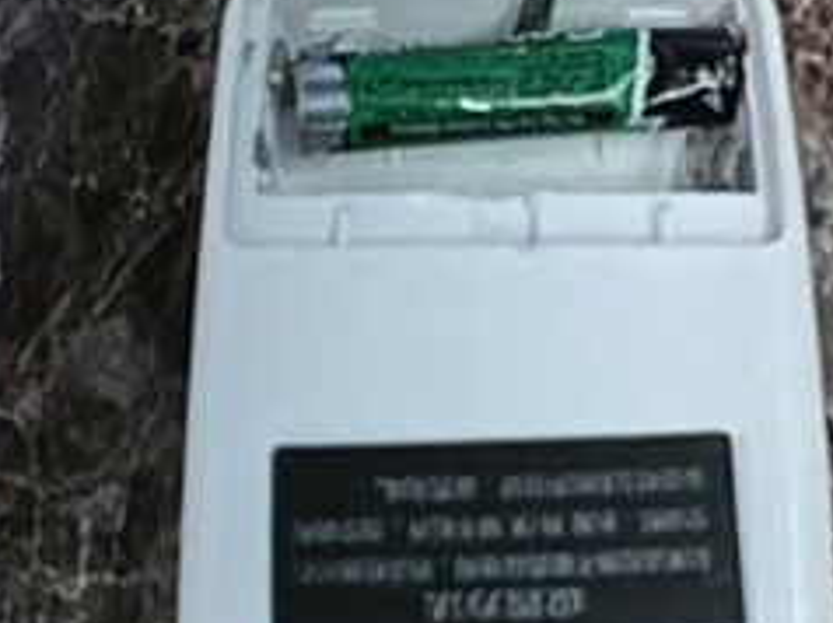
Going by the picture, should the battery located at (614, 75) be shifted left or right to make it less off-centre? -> left
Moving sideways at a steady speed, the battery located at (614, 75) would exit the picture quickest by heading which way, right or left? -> right
